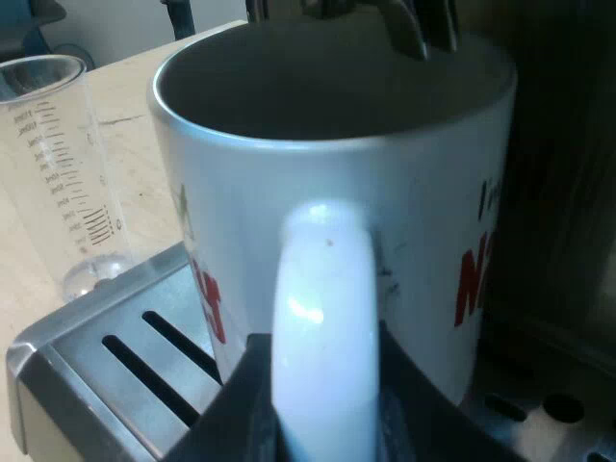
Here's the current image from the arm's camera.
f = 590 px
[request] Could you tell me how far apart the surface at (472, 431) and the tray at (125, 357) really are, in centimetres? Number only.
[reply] 14.1
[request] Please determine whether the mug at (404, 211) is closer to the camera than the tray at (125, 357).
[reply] Yes.
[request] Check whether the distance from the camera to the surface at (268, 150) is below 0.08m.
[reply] No.
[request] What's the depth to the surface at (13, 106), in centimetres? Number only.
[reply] 24.2
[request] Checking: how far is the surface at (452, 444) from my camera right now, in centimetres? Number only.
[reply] 7.2
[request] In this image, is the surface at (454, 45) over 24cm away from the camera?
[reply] No.
